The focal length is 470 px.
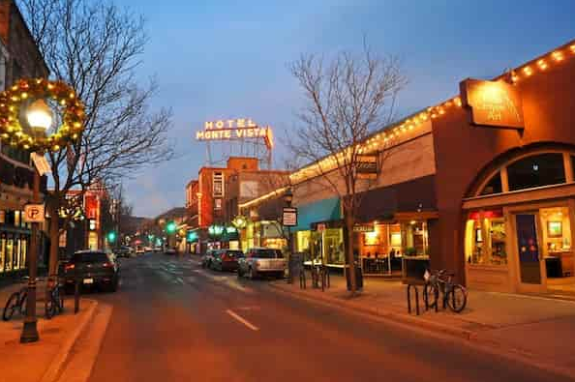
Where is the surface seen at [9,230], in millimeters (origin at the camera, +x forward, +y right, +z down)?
(22234, -13109, 1870)

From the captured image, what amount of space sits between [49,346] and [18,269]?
1839 centimetres

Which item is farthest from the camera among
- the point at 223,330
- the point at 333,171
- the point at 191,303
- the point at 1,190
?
the point at 333,171

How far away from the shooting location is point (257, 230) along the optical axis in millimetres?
43812

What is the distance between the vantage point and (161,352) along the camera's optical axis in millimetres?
8562

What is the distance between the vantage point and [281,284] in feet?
69.4

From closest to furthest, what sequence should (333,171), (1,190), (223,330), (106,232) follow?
(223,330) < (1,190) < (333,171) < (106,232)

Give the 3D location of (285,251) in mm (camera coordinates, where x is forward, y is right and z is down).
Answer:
(34656, -177, 4478)

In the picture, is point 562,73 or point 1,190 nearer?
point 562,73

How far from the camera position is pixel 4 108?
396 inches

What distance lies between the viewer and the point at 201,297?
56.1 ft

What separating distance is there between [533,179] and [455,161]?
308 cm

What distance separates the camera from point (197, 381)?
671 cm

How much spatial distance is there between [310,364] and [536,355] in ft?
12.5

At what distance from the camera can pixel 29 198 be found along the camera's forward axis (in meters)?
22.7

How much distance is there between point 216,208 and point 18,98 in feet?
175

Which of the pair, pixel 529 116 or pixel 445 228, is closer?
pixel 529 116

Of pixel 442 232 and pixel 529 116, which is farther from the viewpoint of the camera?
pixel 442 232

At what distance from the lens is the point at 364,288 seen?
722 inches

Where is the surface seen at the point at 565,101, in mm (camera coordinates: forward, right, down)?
(13016, 7674, -2482)

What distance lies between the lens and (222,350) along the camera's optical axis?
8.60 m

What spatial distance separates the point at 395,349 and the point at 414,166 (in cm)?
1199

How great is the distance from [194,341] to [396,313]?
213 inches
